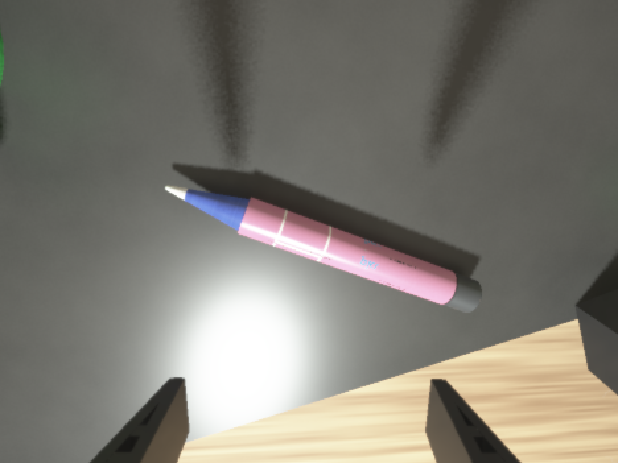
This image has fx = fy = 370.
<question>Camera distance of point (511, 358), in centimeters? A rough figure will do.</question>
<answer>19</answer>
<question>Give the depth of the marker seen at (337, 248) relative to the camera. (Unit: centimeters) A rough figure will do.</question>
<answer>15</answer>
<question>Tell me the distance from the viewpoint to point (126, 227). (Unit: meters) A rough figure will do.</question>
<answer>0.16</answer>
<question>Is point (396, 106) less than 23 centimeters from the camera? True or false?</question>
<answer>true</answer>
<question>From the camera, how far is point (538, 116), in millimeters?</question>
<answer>155</answer>
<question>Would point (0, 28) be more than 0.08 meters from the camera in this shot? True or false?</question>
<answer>true</answer>
